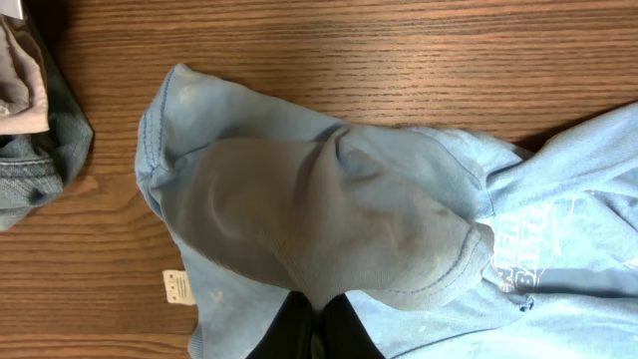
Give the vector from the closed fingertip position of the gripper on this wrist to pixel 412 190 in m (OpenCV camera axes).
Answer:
(0.051, -0.028, 0.081)

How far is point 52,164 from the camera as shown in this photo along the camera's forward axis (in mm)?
179

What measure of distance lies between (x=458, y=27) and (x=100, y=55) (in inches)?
8.54

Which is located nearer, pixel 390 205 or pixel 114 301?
pixel 390 205

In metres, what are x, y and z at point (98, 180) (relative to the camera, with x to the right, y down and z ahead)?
(-0.149, 0.000, 0.216)

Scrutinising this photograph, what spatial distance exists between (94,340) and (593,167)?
368mm

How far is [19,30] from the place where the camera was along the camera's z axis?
0.157m

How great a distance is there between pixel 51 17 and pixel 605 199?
362 millimetres

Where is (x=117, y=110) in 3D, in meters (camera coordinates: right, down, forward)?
(-0.129, -0.045, 0.205)

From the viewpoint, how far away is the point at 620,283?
218mm

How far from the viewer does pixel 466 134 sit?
19.8 centimetres

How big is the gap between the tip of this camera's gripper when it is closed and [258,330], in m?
0.156

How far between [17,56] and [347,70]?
16.8 cm

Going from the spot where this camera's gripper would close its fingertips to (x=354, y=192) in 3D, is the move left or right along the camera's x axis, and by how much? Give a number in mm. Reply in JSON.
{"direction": "right", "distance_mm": 19}

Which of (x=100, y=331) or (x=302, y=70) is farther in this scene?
(x=100, y=331)

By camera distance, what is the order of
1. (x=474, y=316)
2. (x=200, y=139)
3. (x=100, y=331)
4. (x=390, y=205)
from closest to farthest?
(x=390, y=205), (x=200, y=139), (x=474, y=316), (x=100, y=331)

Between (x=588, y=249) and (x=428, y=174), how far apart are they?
0.405ft

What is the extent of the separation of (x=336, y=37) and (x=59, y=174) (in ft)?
0.593

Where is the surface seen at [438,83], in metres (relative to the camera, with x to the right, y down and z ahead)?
(0.072, -0.059, 0.196)

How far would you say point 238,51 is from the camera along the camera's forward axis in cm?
19.5

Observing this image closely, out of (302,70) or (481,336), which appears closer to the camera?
(302,70)

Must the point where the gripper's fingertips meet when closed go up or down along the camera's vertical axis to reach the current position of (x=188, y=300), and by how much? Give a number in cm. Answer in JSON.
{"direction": "down", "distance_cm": 5.4}

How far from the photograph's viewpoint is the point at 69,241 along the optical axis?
0.227 meters

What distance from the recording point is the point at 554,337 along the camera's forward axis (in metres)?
0.224

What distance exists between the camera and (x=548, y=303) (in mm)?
216

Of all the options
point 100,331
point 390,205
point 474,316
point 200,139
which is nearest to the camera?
point 390,205

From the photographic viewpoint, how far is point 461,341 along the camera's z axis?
0.750 feet
